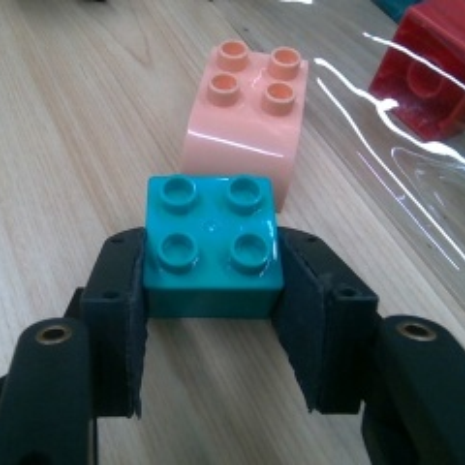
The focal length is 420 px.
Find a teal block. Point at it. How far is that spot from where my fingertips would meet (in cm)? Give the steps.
Where the fingertips would meet: pixel (209, 257), depth ≈ 11.2 cm
Teal block: pixel (212, 245), depth ≈ 8.4 cm
Forward = object depth - fingertip depth = 8.4 - 11.2 = -2.8 cm
Right of the fingertips ≈ -0.2 cm
Down from the fingertips ≈ -0.4 cm
Distance = sqrt(forward^2 + right^2 + down^2) = sqrt((-2.8)^2 + (-0.2)^2 + (-0.4)^2) = 2.8 cm
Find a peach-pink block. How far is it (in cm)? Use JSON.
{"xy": [245, 117], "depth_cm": 11.8}
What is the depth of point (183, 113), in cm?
14.7
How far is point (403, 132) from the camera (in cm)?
14.1
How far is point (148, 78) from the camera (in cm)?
15.7
